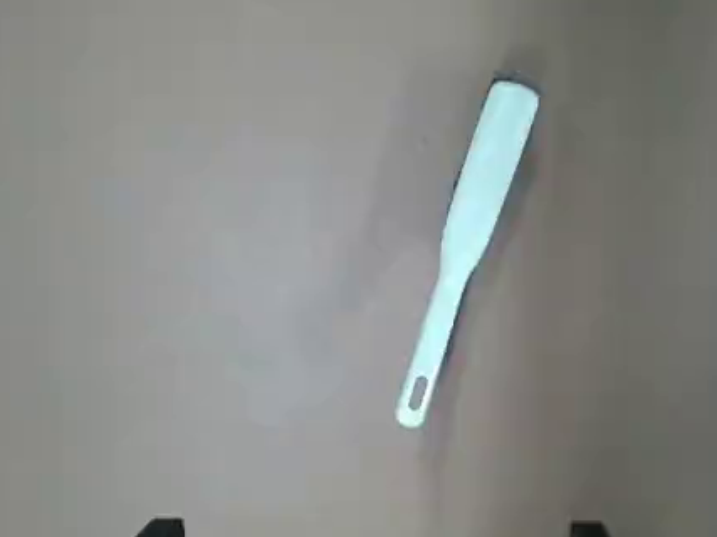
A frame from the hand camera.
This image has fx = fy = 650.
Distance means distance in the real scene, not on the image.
the spot at x=706, y=81 to the spot at x=358, y=504 dist: 0.485 meters
the spot at x=358, y=504 depth estimate: 0.618 meters
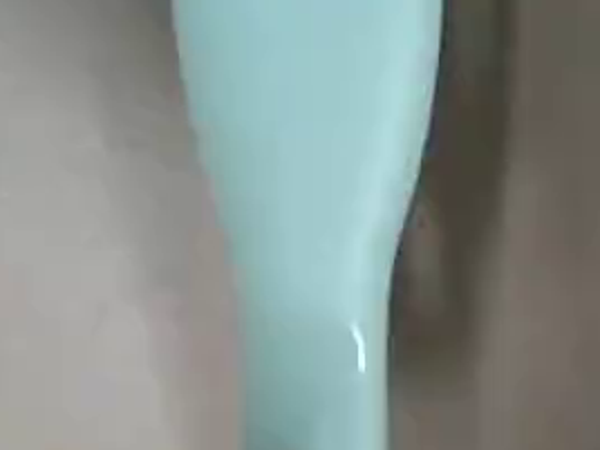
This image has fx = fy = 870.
the spot at x=36, y=218 to the spot at x=283, y=372 dist: 0.100 meters
the spot at x=265, y=314 depth estimate: 0.135 meters
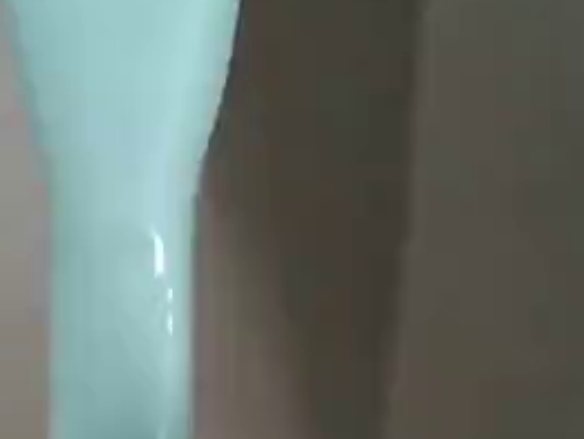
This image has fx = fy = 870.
the spot at x=21, y=361 to the spot at x=294, y=397 dist: 0.088 meters
the spot at x=506, y=157 depth estimate: 0.253 meters
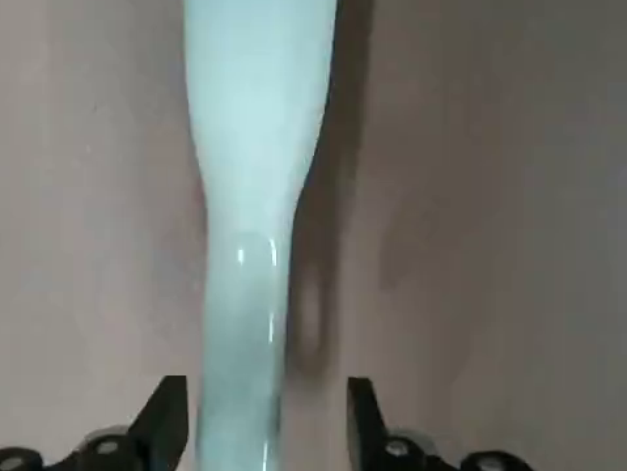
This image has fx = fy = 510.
the spot at x=88, y=385 to the spot at x=33, y=415 dist: 0.031 meters
the spot at x=145, y=144 depth estimate: 0.180 meters
